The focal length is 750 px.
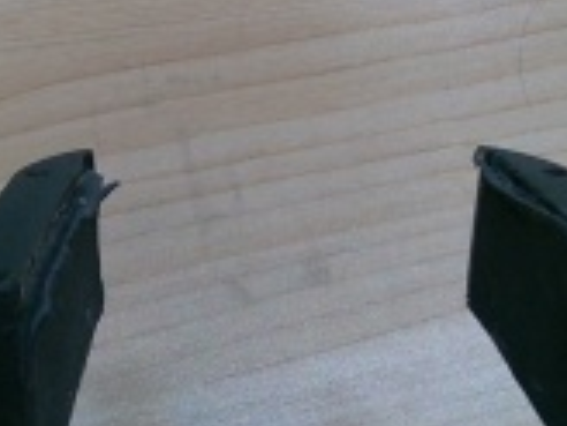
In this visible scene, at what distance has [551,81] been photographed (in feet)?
0.610

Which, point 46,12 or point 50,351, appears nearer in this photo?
point 50,351

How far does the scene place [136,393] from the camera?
0.454 feet

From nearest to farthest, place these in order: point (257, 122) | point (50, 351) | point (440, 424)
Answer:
point (50, 351) < point (440, 424) < point (257, 122)

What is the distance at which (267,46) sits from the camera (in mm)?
182

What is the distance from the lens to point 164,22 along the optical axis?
7.15 inches

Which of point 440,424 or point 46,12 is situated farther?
point 46,12

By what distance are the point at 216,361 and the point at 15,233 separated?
7.3 centimetres

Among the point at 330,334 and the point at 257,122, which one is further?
the point at 257,122

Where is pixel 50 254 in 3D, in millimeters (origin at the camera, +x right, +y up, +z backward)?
(-25, -4, -78)

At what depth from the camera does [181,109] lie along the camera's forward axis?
170 millimetres

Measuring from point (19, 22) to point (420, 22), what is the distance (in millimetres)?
100

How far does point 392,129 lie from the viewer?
0.173 metres

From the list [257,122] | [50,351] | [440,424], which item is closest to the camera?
[50,351]

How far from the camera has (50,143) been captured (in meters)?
0.161

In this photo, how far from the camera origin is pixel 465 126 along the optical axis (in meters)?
0.177

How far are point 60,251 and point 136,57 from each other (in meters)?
0.104

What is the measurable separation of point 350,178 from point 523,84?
52 mm

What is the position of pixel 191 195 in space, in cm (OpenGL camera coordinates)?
(-2.0, 0.4, -15.9)

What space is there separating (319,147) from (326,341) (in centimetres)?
4.5

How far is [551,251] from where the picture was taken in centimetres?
8.9

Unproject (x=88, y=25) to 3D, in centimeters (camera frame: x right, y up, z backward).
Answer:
(-4.8, 4.6, -17.9)

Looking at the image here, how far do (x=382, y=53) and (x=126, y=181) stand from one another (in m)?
0.071
